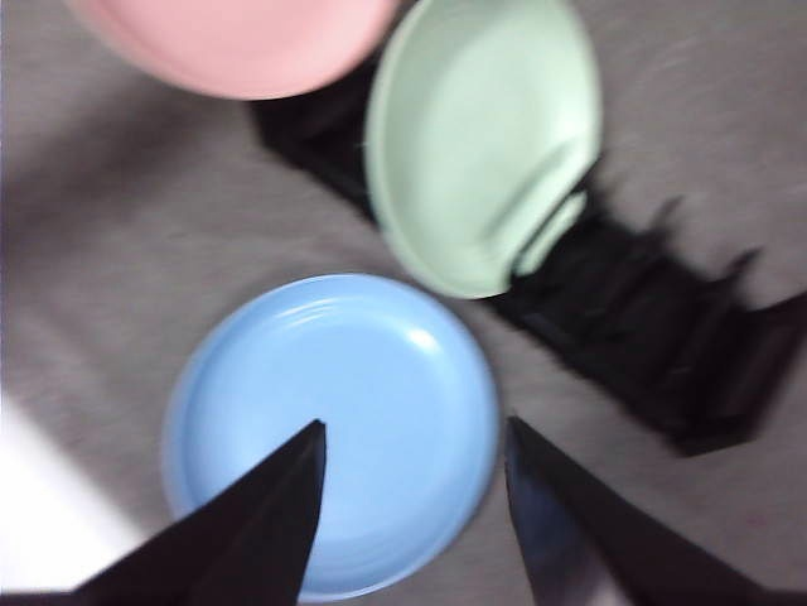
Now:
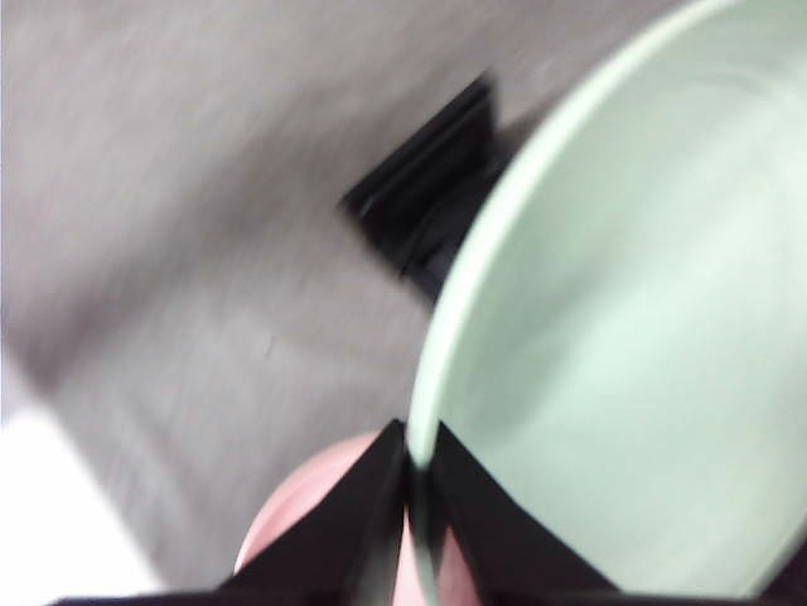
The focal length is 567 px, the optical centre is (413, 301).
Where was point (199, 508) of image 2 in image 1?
[119, 382]
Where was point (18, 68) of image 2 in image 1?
out of view
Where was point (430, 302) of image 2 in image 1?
[321, 178]
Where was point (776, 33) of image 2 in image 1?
out of view
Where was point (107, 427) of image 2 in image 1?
[12, 327]
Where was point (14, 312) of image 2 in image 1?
out of view
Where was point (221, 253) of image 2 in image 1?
[119, 167]
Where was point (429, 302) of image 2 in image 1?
[320, 179]
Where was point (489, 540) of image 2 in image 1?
on the gripper
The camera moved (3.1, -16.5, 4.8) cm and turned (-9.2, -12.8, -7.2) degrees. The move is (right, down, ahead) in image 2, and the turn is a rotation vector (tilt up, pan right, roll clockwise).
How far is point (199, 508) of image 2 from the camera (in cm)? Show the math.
Same point in image 1: (119, 382)
Lens distortion: small
With the camera's turn undone = (119, 382) rotated by (9.2, 12.8, 7.2) degrees = (265, 261)
Shift in y = 261 − 508 = -247 px
Pixels from centre = 261 − 301 = -40 px
Depth = (focal length × move down − pixels from centre × move ahead) / shift = (567 × (-16.5) − (-40) × 4.8) / (-247) = (-9355.5 − (-192)) / (-247) = -9163.5 / (-247) = 37.1 cm
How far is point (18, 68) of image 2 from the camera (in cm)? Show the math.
Same point in image 1: out of view, so can't triangulate
Depth by eye ≈ 47.5 cm
